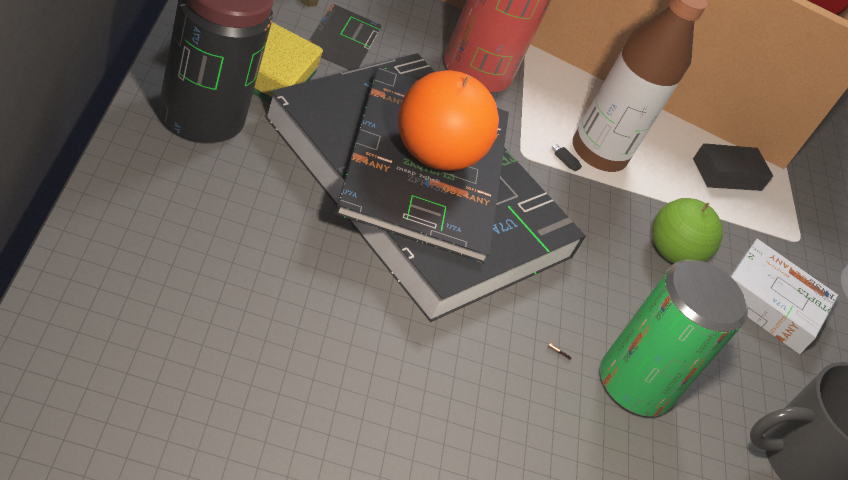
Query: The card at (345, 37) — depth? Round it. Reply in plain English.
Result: 1.06 metres from the camera.
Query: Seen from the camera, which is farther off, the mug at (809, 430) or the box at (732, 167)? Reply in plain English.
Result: The box is further.
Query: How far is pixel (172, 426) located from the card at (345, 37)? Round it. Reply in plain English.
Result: ~0.47 metres
